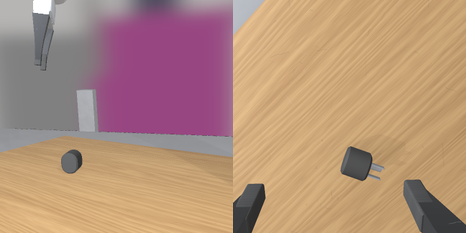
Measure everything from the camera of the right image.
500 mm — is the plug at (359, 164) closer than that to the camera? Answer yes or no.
Yes.
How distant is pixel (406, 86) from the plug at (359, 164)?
Approx. 101 mm.
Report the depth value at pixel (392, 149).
Approx. 308 mm.
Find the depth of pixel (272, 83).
Approx. 299 mm.
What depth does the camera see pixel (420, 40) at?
Approx. 292 mm.
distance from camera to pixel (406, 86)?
Approx. 298 mm.
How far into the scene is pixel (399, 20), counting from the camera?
Approx. 289 mm.
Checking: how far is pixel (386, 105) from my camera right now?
Approx. 301 mm.
